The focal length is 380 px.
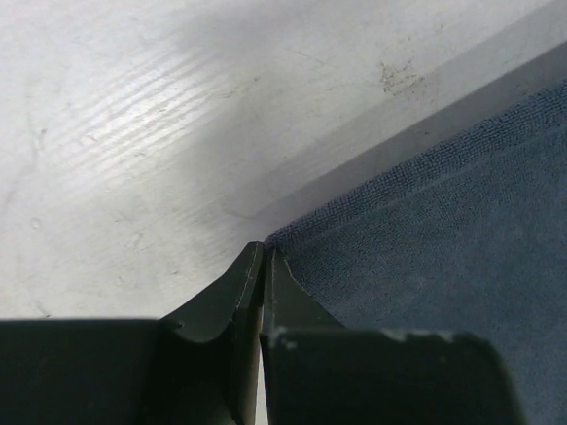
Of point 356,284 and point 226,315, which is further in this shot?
point 356,284

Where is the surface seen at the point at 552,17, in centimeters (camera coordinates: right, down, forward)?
(11.3, -8.2, 16.0)

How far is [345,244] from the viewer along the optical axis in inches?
6.94

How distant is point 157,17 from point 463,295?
186mm

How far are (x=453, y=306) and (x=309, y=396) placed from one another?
0.187m

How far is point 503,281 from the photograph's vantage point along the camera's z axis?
19.0cm

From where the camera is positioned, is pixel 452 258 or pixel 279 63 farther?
pixel 452 258

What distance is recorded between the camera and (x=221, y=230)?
0.176 metres

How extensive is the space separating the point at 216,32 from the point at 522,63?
131 mm

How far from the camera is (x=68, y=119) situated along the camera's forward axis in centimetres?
15.2

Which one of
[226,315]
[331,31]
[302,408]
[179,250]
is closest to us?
[302,408]

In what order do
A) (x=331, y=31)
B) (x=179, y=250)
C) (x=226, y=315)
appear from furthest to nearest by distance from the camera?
(x=179, y=250), (x=331, y=31), (x=226, y=315)

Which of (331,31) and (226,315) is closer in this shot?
(226,315)

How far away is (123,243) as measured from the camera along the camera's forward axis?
0.566ft

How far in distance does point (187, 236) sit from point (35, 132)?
0.075 m

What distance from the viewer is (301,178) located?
172mm

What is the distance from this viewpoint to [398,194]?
0.169 metres

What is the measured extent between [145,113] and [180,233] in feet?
0.179

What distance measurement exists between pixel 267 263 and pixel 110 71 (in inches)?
3.87

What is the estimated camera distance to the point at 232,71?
15.3 cm

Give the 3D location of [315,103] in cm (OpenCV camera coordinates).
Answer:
(1.3, -4.6, 16.1)

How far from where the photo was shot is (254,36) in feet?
0.490

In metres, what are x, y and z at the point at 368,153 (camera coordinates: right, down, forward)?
(0.038, -0.026, 0.171)
